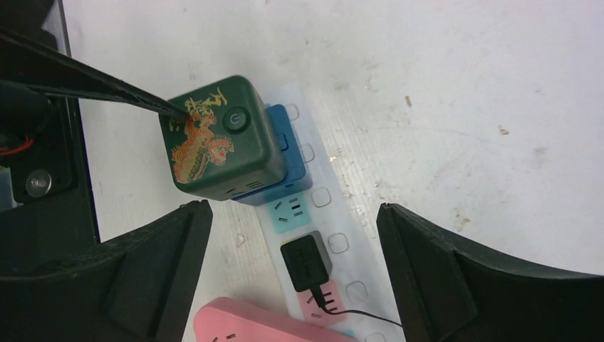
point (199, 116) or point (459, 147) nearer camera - point (199, 116)
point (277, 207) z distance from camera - 275 millimetres
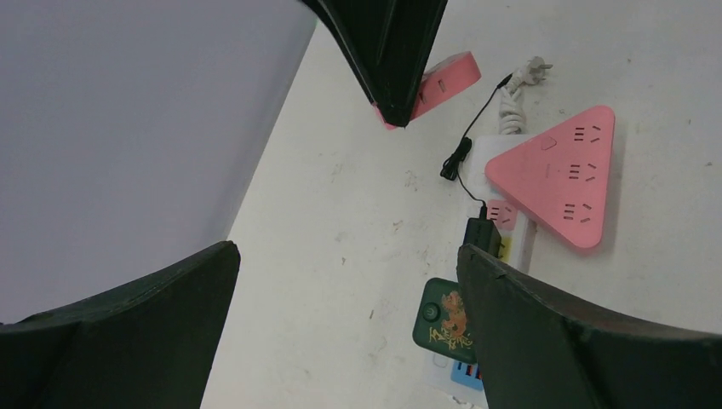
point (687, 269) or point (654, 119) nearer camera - point (687, 269)
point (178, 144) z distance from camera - 649 millimetres
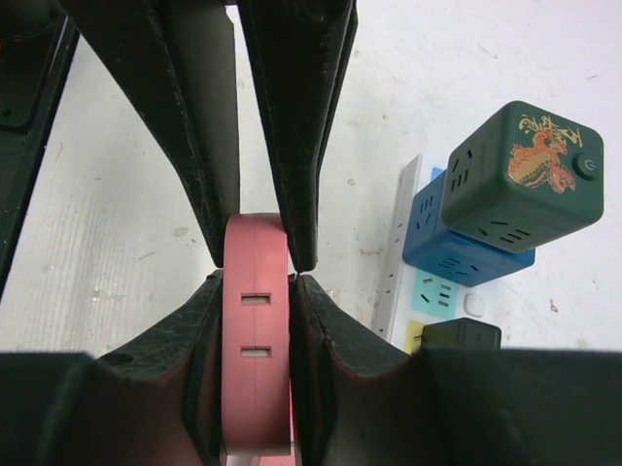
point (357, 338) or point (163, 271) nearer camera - point (357, 338)
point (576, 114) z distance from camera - 454 millimetres
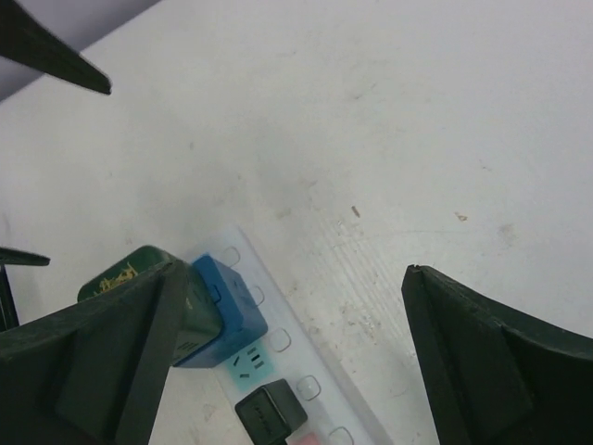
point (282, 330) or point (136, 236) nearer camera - point (282, 330)
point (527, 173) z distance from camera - 349 millimetres
